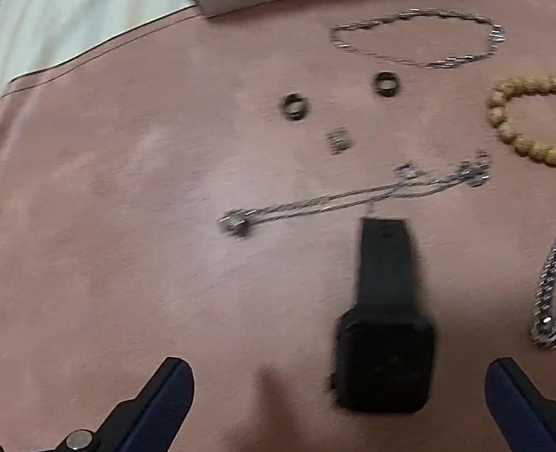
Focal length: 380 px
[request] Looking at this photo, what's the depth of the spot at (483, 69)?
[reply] 6.5 in
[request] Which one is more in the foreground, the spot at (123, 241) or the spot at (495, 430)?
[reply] the spot at (495, 430)
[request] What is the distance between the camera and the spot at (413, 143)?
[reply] 6.5 in
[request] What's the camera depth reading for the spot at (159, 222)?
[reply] 7.3 in
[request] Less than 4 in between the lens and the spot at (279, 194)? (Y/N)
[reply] N
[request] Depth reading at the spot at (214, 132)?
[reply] 7.4 in
